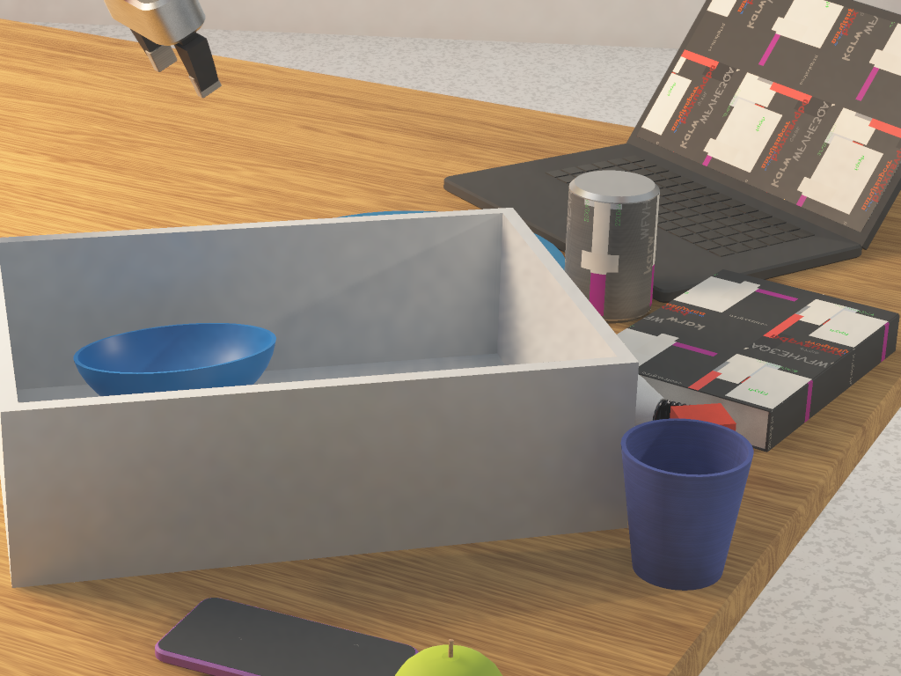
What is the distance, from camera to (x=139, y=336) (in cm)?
147.3

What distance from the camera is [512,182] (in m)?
1.964

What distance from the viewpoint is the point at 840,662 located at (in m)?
2.377

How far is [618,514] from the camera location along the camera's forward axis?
1348 millimetres

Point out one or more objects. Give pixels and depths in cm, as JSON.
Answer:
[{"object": "laptop", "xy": [747, 144], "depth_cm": 197.2}, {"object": "can", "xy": [613, 241], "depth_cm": 164.5}]

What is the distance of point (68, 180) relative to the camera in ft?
6.474

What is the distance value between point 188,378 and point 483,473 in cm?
20.9

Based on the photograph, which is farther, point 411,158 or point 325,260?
point 411,158

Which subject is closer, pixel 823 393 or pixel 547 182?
pixel 823 393

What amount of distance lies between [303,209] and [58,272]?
17.76 inches

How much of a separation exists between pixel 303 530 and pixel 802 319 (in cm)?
50.7

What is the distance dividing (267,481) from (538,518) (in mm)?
183

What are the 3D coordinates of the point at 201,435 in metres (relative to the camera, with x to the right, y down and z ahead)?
(-0.152, 0.060, 1.251)

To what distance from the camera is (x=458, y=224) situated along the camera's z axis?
5.104 ft

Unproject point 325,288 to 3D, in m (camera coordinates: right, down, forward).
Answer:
(-0.095, -0.038, 1.549)

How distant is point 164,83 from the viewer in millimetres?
2288

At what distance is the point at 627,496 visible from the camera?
4.190 feet

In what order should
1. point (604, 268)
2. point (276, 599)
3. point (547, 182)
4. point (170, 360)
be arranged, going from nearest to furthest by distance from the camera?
point (276, 599), point (170, 360), point (604, 268), point (547, 182)
